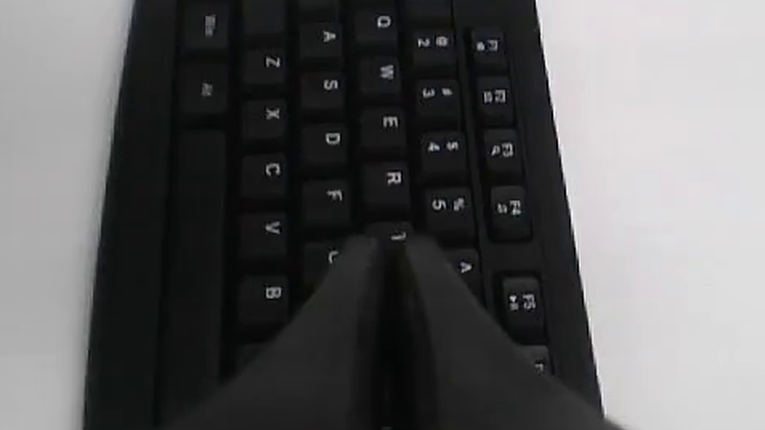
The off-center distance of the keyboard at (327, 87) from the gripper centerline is 1.7 cm left.
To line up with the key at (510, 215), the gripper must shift right.
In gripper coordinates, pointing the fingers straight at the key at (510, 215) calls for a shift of 4.0 cm right and 4.1 cm down.
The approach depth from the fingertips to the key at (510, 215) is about 11.5 cm.
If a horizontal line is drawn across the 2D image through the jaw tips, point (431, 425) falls below it.
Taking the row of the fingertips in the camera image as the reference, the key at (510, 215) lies above it.
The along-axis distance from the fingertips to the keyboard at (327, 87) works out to 14.5 cm.
